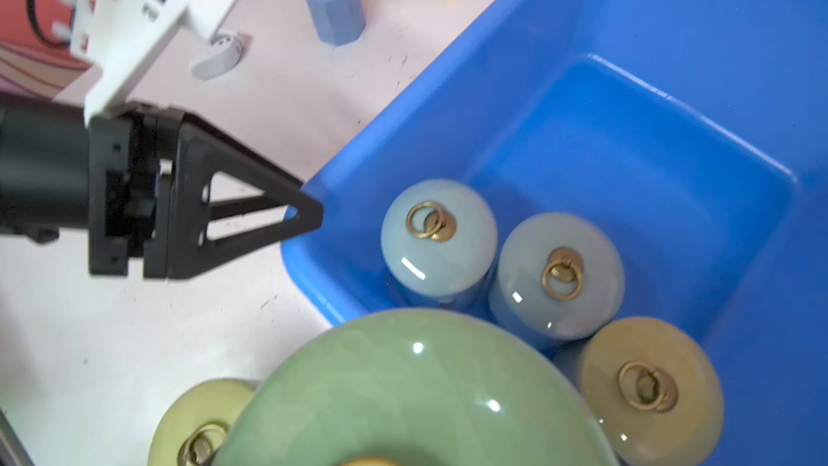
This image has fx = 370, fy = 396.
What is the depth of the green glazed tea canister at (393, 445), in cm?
6.3
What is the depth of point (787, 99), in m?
0.313
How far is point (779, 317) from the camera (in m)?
0.247
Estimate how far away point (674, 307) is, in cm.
31.7
